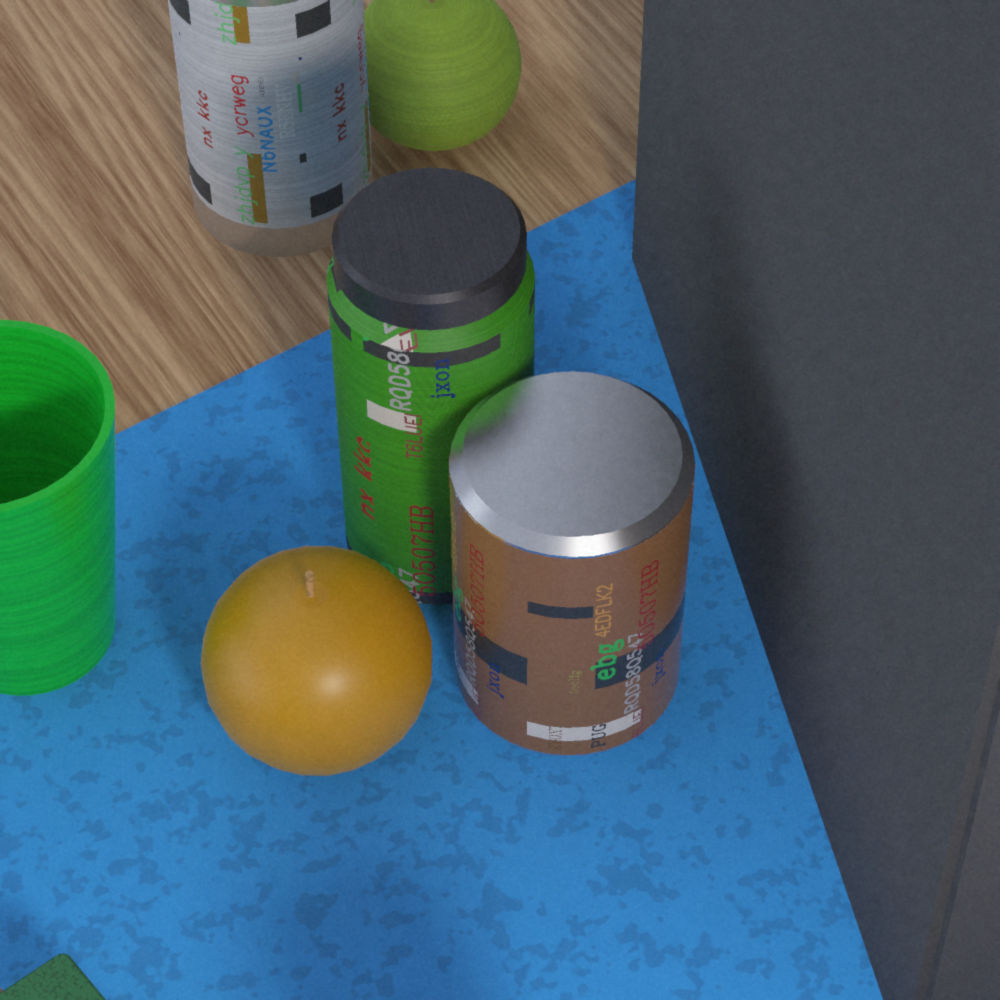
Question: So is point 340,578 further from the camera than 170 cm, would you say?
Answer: no

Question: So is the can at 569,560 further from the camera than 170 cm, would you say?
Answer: no

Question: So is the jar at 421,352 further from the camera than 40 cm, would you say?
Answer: yes

